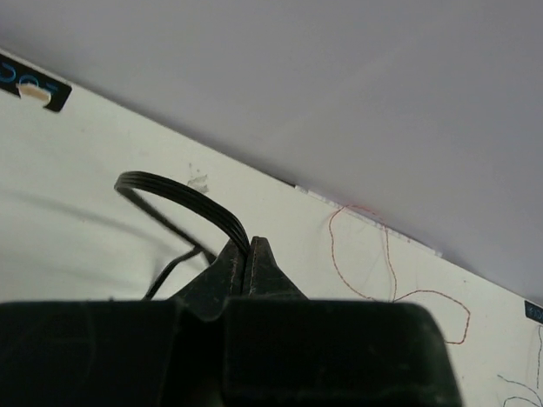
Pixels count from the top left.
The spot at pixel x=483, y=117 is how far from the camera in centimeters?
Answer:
28.5 cm
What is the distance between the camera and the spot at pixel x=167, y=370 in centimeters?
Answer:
4.0 cm
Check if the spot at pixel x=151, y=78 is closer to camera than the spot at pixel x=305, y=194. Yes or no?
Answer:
yes
